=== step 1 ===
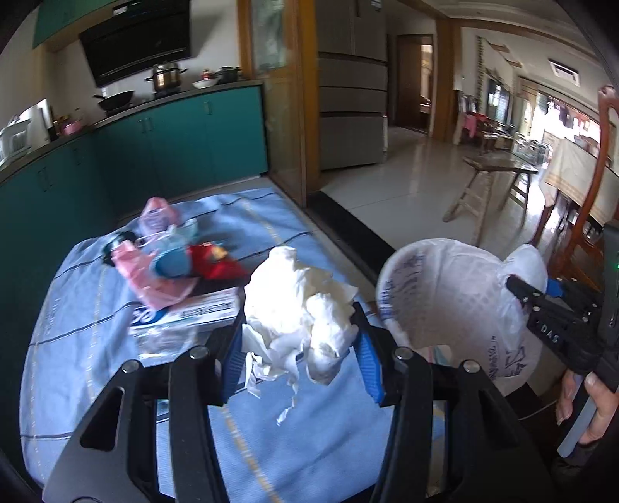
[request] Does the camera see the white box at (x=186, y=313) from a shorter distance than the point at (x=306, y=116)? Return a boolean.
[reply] true
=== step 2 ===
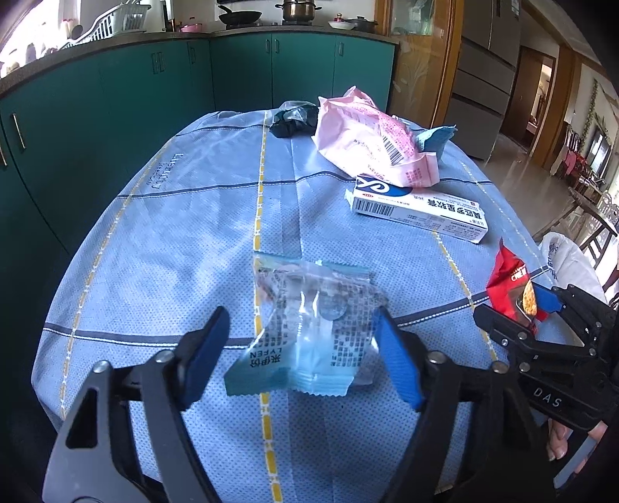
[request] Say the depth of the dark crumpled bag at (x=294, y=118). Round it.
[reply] 30 cm
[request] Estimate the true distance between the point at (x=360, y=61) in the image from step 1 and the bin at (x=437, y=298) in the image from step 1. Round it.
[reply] 183 cm
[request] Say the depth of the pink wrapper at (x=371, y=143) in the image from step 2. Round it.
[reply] 20 cm
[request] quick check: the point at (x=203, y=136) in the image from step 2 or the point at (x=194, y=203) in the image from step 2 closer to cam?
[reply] the point at (x=194, y=203) in the image from step 2
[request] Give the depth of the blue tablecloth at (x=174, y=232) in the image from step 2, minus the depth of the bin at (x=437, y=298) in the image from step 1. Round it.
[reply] -22 cm
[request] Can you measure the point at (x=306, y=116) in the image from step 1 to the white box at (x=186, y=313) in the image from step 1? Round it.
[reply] 128 cm
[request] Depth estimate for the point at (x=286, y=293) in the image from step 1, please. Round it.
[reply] 11 cm
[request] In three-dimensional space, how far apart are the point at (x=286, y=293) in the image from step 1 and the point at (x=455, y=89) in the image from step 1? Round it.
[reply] 448 cm
